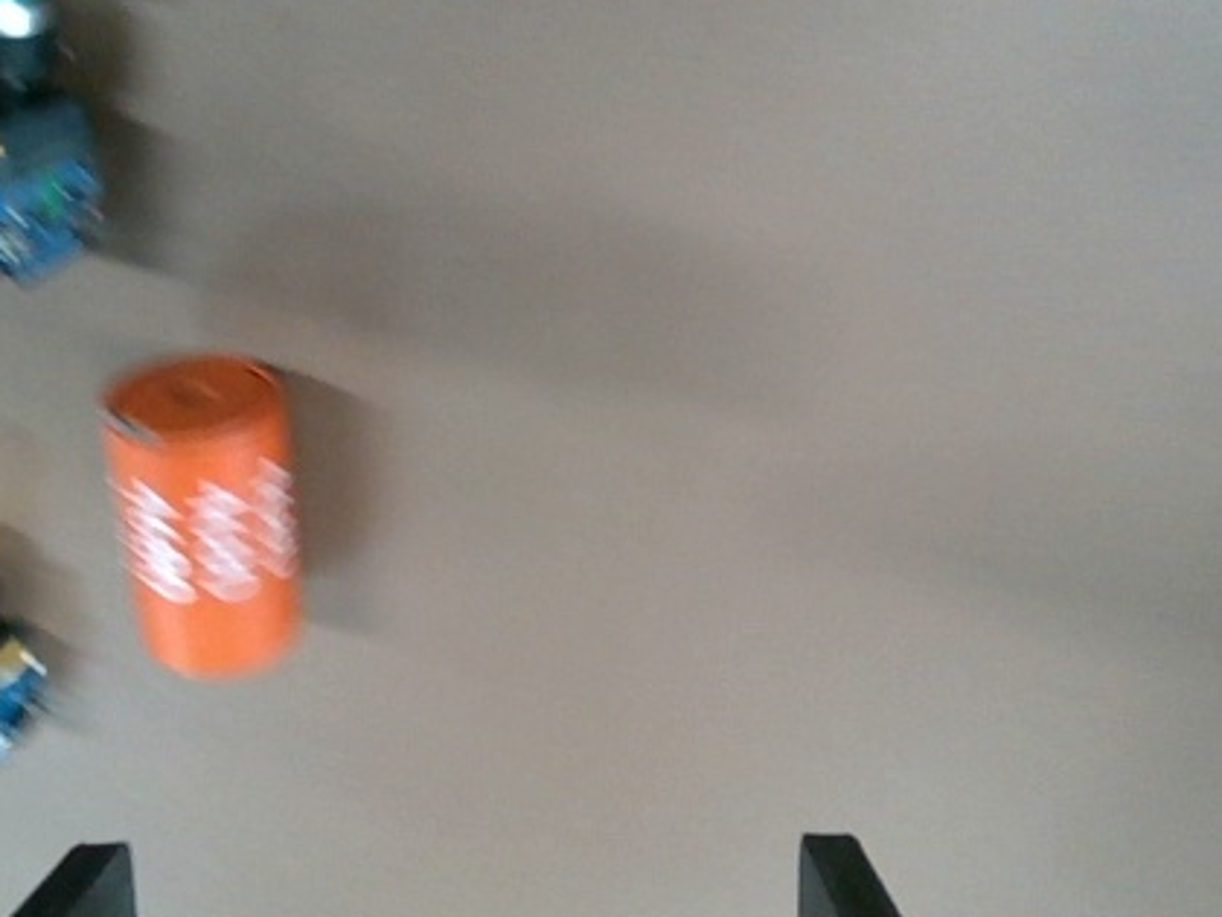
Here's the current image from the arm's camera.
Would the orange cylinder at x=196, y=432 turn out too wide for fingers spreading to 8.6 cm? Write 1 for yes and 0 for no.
0
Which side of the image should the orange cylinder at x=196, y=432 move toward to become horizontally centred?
right
